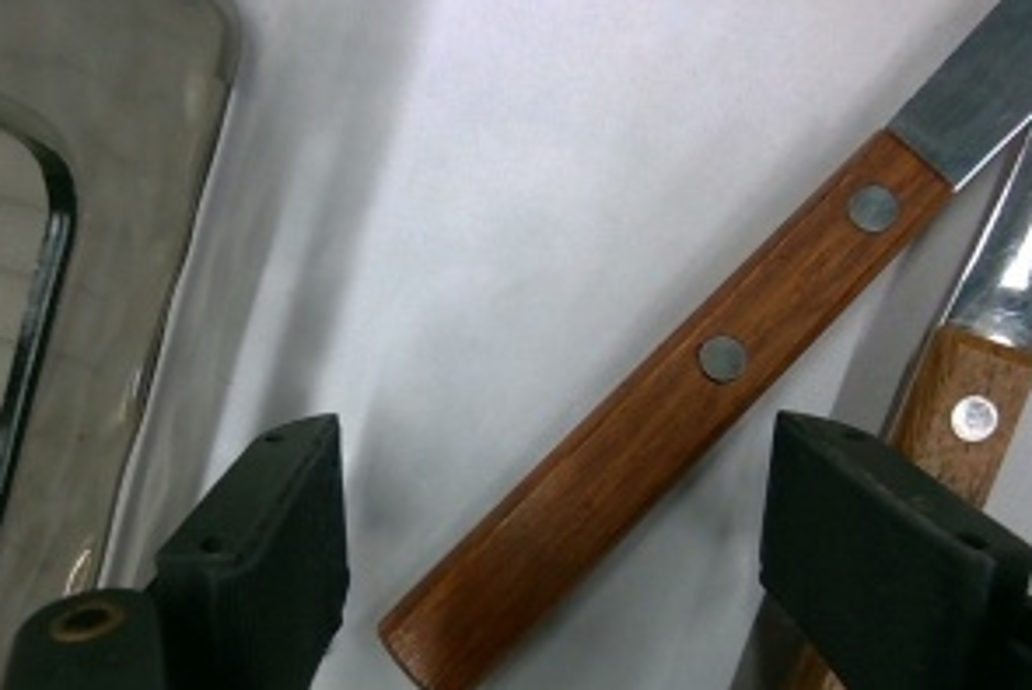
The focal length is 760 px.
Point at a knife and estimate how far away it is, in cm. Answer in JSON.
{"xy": [463, 618], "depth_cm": 10.6}
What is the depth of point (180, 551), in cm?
6.6
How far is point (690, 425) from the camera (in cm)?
10.4
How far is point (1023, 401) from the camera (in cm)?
10.0
